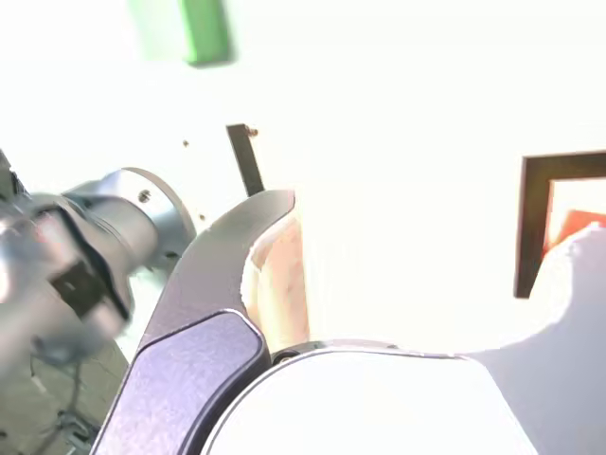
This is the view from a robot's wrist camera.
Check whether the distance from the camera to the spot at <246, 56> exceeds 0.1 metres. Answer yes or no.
yes

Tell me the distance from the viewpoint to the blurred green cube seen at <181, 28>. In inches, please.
approx. 8.0 inches

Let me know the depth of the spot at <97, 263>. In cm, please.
approx. 27.7 centimetres

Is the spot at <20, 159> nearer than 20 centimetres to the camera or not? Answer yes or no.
no

